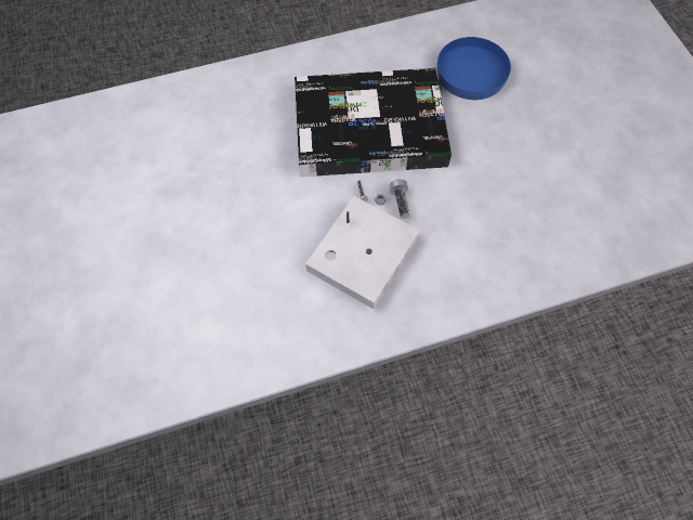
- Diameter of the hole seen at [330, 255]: 0.017 m
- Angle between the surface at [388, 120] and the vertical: 90°
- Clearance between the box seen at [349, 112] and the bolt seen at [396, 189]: 0.034 m
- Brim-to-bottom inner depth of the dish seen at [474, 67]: 0.020 m
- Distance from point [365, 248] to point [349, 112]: 0.251 m
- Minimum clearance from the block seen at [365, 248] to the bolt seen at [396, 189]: 0.011 m
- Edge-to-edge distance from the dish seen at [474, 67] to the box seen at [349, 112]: 0.010 m
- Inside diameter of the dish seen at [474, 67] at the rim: 0.127 m
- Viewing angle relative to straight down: 25°
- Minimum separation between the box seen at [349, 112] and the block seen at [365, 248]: 0.058 m
